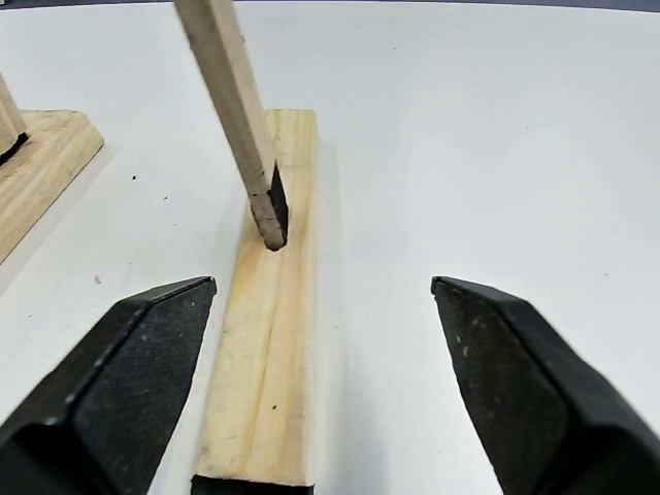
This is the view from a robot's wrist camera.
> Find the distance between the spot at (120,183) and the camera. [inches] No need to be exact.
8 inches
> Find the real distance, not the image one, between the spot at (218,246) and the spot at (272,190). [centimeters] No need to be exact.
6 centimeters
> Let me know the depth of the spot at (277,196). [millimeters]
130 millimeters
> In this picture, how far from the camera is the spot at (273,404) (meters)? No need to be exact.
0.11 meters
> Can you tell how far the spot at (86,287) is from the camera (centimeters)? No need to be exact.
16 centimeters
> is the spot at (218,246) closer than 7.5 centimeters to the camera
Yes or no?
No
